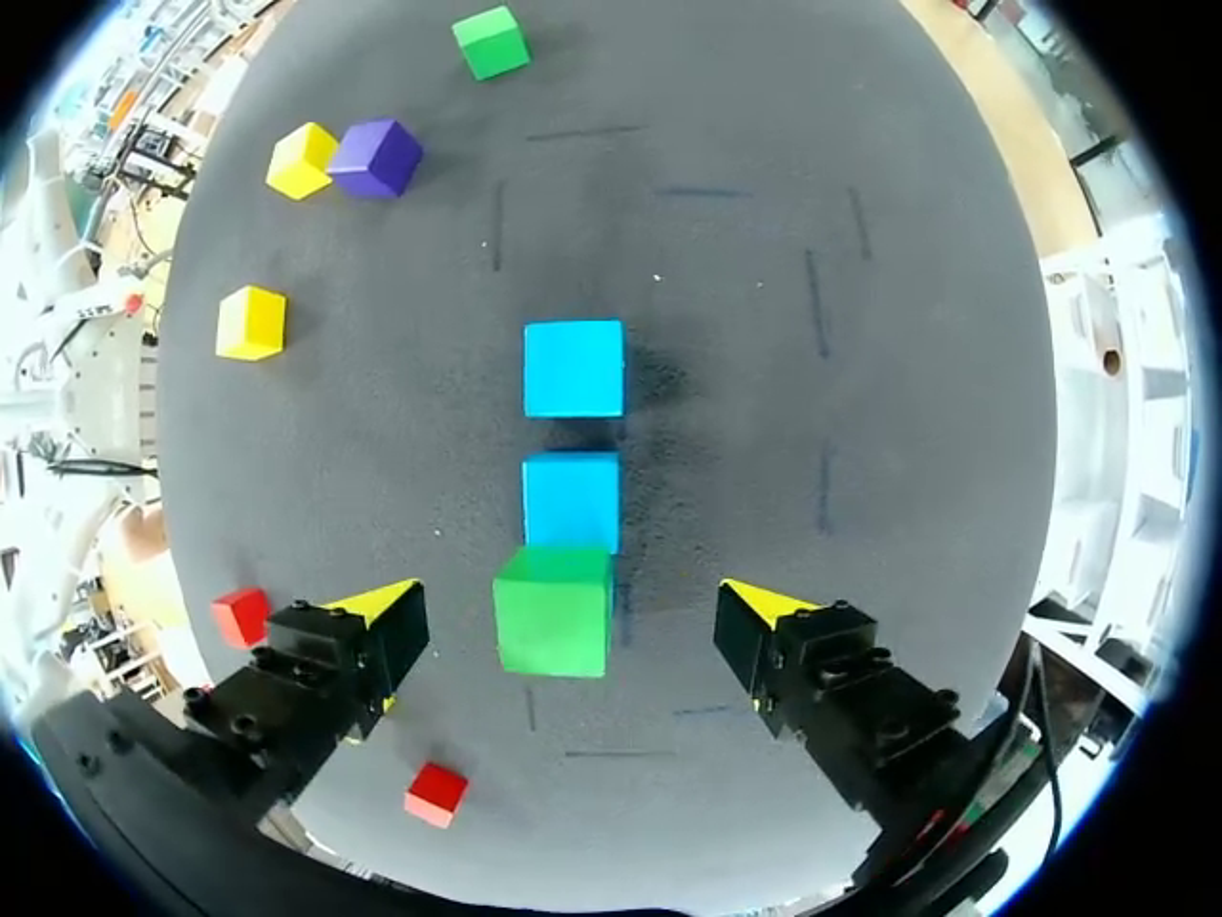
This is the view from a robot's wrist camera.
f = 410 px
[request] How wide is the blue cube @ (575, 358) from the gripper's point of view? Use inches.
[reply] 1.2 in
